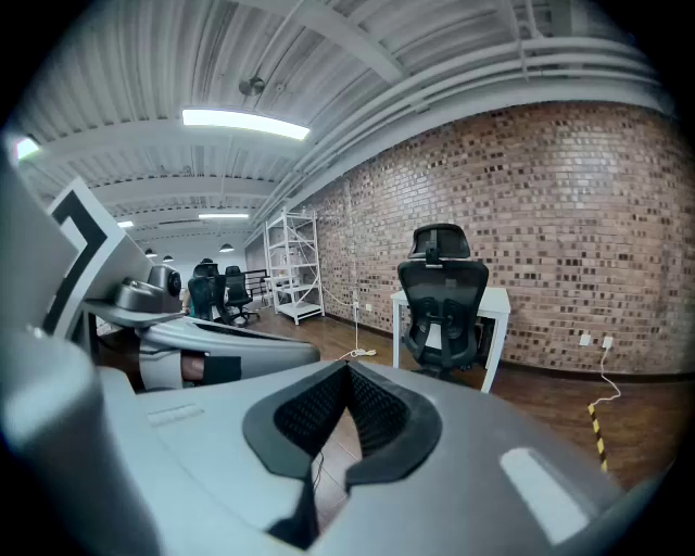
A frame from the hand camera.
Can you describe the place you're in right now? This looks like an indoor workspace with a brick wall on the right, a wooden-looking floor and a white ceiling with exposed pipes and long lights. Black mesh office chairs, a white table and a tall white shelving rack stand around the room. Grey machine parts fill the foreground.
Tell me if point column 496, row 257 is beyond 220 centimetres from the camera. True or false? False
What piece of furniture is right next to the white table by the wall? A black office chair
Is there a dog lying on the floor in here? No, there is no dog on the floor.
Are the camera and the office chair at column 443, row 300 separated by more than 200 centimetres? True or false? False
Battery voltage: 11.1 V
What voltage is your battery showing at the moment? 11.1 V
